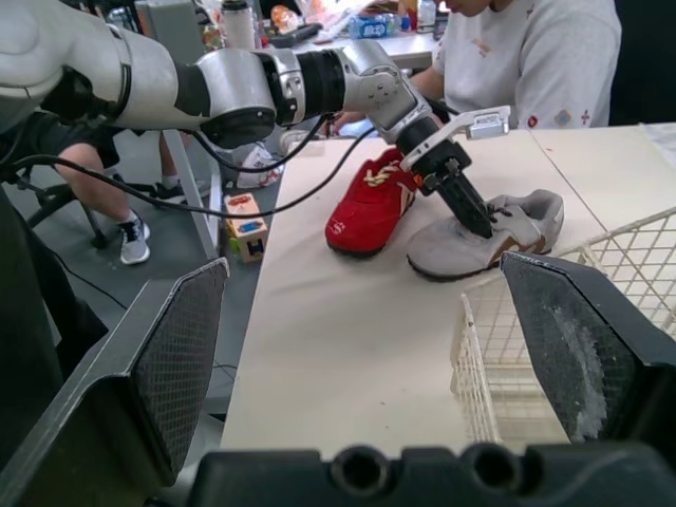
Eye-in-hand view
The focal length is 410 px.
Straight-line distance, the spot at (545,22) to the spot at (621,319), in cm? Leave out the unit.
86.9
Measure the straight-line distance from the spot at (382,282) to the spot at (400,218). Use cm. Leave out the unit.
11.4
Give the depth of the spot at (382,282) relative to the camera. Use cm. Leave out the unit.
42.6
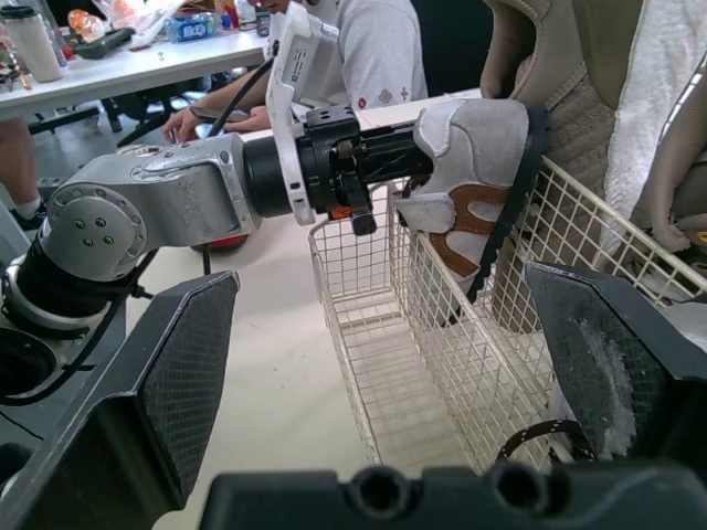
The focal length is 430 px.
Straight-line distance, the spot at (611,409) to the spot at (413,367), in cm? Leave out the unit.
30.4
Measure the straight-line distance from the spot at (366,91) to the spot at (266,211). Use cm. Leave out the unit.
67.3
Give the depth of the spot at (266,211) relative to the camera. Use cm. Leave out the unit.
24.8
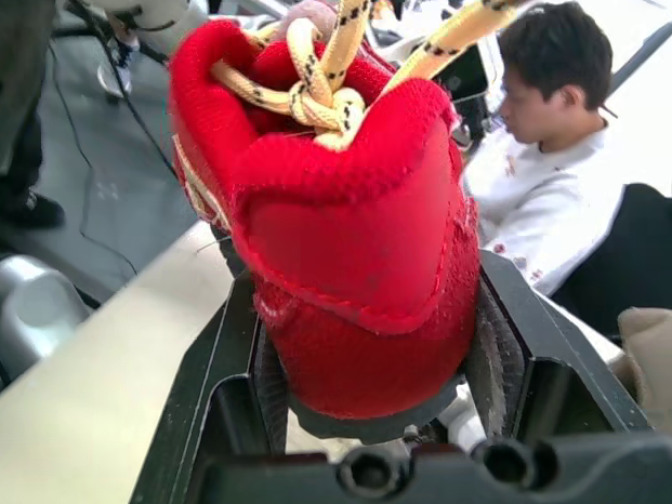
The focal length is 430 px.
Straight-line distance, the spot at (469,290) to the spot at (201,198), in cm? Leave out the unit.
5.1
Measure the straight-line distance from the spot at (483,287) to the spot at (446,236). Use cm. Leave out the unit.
1.6
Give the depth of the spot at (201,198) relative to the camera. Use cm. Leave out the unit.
7.7
